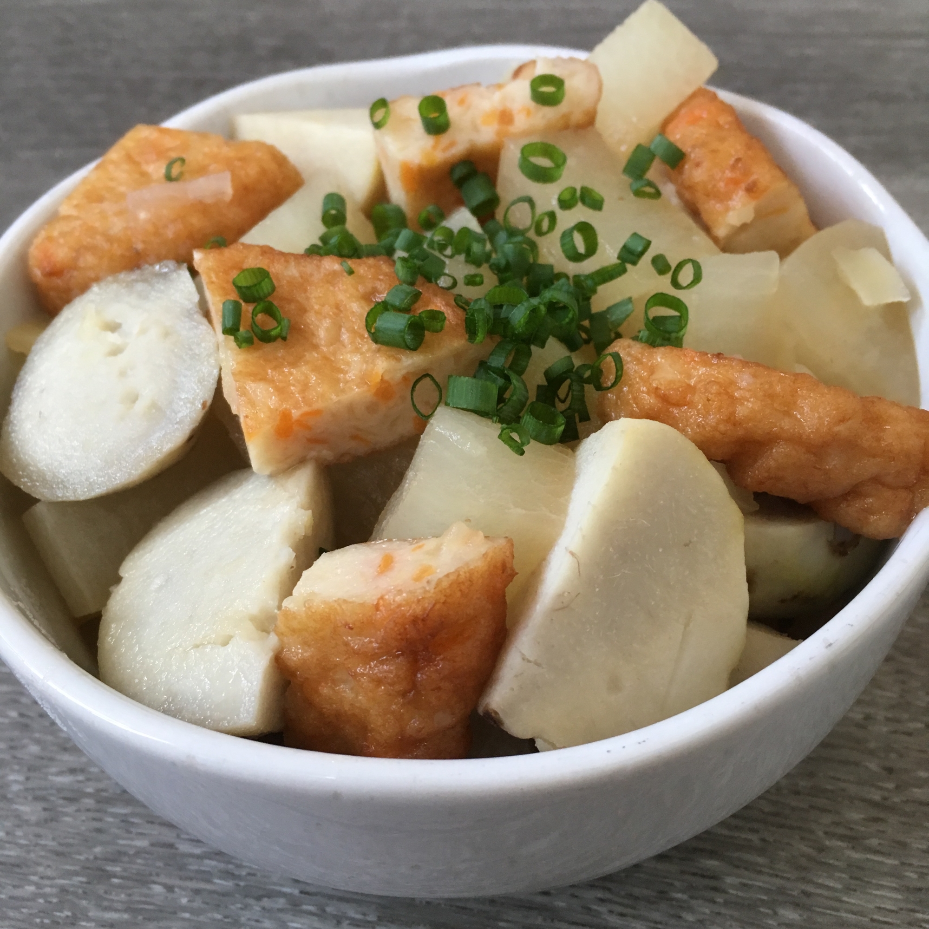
Could you tell me the width of the fried fish cake piece at <328, 356>? Reply in plain English.
The fried fish cake piece at <328, 356> is roughly 3.6 cm across.
Distance of the fried fish cake piece at <328, 356> from the lens? Reply in plain English.
The depth at the fried fish cake piece at <328, 356> is 21.7 cm.
